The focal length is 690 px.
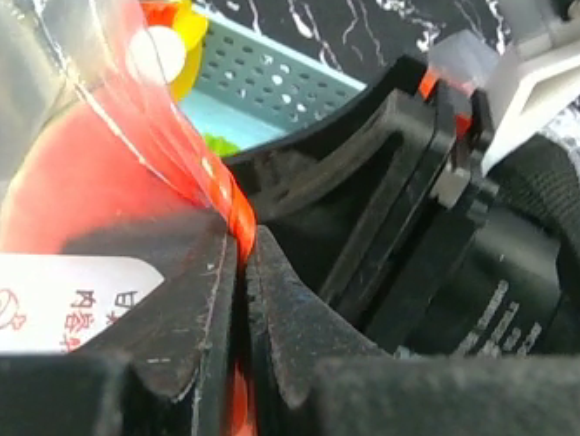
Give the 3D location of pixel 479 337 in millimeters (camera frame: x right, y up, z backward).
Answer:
(52, -32, -196)

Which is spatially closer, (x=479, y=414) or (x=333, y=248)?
(x=479, y=414)

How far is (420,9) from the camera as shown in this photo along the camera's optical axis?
25.74 inches

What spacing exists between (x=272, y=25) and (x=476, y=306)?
16.81 inches

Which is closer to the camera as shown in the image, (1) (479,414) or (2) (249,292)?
(1) (479,414)

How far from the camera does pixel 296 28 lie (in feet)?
1.904

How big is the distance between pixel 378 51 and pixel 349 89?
0.151 m

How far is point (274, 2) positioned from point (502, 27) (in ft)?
0.851

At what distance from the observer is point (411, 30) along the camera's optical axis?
639 mm

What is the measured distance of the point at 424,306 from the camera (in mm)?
185

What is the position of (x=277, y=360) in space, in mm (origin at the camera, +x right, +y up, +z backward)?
(-1, -15, -77)

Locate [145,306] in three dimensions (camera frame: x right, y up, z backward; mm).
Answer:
(-20, -12, -96)

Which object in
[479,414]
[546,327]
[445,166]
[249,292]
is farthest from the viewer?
[546,327]

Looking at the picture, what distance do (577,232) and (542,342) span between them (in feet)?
0.106

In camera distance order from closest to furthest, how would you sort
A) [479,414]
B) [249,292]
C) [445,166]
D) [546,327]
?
1. [479,414]
2. [249,292]
3. [445,166]
4. [546,327]

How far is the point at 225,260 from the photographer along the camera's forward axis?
0.117 m

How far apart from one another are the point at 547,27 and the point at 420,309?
0.080 meters

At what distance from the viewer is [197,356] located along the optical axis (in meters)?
0.078

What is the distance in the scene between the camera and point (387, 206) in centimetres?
16.7

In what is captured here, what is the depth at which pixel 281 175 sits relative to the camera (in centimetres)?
23.7

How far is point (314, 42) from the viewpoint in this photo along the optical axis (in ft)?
1.913
